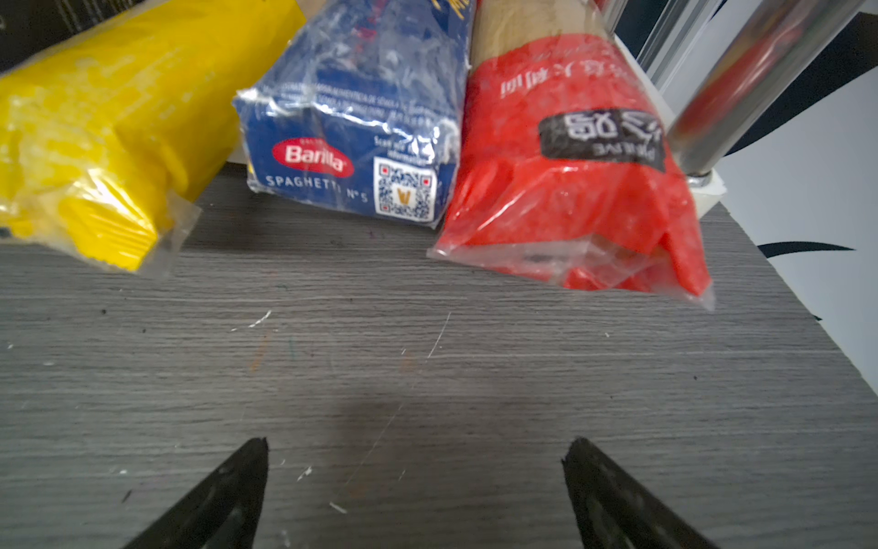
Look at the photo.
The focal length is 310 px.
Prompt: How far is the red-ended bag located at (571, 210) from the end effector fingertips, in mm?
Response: 80 millimeters

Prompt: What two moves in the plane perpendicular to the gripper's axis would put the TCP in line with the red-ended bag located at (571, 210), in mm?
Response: right: 42 millimeters, up: 66 millimeters

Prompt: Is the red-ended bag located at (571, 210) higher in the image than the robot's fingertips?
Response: yes

